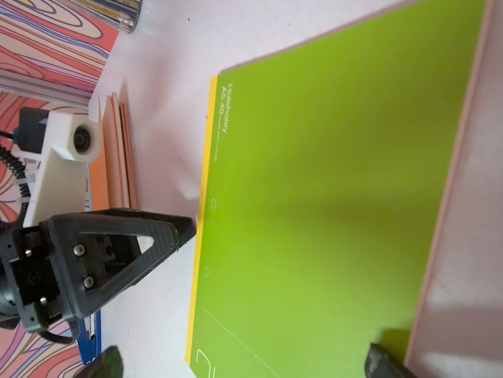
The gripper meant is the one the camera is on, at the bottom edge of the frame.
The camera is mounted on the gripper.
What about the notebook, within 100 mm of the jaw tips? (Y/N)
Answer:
Y
